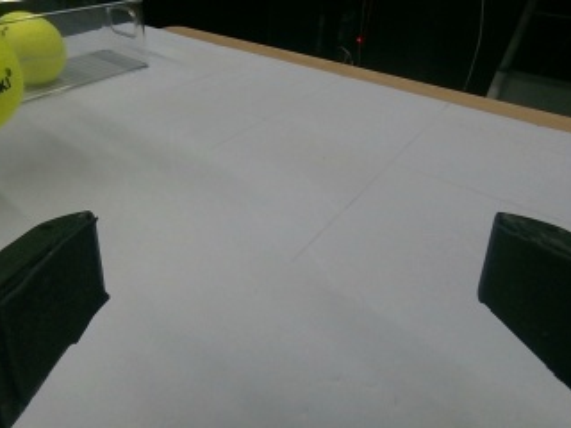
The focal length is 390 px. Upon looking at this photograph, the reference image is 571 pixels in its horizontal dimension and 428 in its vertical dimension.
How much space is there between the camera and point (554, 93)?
51.89 inches

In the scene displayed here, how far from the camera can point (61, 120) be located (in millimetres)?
328

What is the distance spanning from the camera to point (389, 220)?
245 mm

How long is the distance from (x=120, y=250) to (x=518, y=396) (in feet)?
0.645

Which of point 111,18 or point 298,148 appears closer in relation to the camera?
point 298,148

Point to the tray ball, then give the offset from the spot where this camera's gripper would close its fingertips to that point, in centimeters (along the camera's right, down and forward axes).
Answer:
(36,45), offset (-22.9, -16.1, 22.5)

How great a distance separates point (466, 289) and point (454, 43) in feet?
4.900

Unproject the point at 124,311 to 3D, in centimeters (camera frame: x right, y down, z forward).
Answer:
(-7.6, 4.6, 17.7)

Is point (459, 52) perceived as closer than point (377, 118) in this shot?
No

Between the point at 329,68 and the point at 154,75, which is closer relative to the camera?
the point at 154,75

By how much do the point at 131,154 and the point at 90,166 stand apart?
0.102 ft

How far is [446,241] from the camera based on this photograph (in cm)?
23.2

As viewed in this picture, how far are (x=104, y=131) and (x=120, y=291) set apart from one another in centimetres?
18.4

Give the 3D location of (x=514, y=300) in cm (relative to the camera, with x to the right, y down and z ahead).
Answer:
(4.9, 1.8, 8.6)

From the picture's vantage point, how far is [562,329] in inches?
3.00

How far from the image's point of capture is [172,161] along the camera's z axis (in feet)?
0.930

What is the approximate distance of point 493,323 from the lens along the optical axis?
0.188 metres

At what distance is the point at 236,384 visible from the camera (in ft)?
0.505
